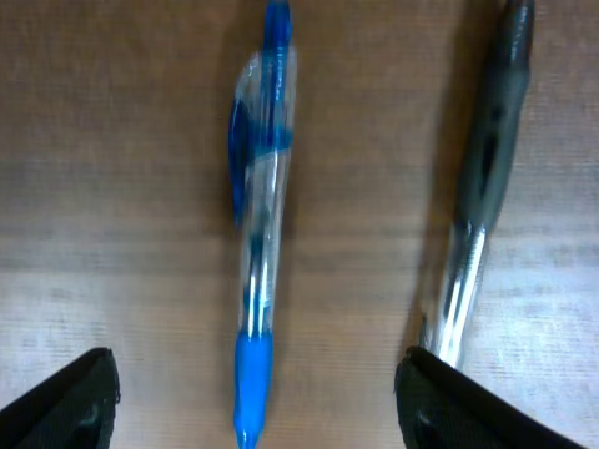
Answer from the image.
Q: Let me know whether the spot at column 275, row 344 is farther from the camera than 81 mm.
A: Yes
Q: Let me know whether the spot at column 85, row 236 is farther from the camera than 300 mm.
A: No
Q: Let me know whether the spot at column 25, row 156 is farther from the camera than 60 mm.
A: Yes
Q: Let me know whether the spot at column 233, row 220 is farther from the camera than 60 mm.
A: Yes
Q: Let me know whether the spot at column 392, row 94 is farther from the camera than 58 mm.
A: Yes
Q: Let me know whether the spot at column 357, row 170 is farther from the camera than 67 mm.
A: Yes
